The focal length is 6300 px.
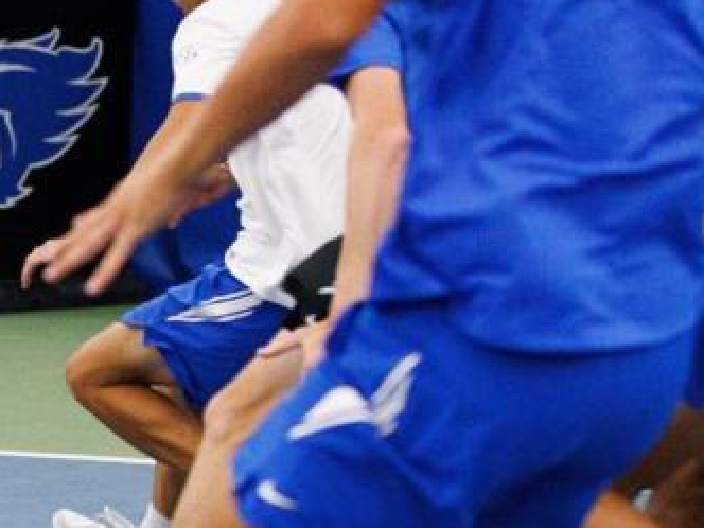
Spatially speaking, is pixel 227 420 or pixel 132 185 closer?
pixel 132 185

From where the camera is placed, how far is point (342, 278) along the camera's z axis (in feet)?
27.4

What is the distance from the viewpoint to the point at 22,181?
26.3 metres

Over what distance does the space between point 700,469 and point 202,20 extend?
220 centimetres

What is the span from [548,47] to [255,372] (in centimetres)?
324

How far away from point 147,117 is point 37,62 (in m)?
1.13

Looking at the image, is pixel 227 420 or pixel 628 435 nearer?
pixel 628 435

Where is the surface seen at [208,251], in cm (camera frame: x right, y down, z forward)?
(-61, -5, 2683)

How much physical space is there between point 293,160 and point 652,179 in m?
4.74

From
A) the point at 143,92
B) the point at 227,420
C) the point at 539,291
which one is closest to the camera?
the point at 539,291

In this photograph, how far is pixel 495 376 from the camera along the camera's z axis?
240 inches

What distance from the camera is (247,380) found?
9.27 meters

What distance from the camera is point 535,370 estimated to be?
6101 millimetres

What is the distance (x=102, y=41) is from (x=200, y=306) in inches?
598

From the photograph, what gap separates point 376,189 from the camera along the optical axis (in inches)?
323

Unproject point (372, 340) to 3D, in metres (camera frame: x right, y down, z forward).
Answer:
(0.02, 0.08, 6.27)

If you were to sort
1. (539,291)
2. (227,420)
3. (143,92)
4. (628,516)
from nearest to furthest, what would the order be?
(539,291) → (628,516) → (227,420) → (143,92)

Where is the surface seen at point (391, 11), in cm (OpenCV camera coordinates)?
(6, -36, 900)

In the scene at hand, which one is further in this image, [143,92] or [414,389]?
[143,92]

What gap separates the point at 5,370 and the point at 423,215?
1547 centimetres

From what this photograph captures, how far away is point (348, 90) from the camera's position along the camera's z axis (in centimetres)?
857

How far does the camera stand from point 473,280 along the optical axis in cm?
610

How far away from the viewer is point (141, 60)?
27.3m
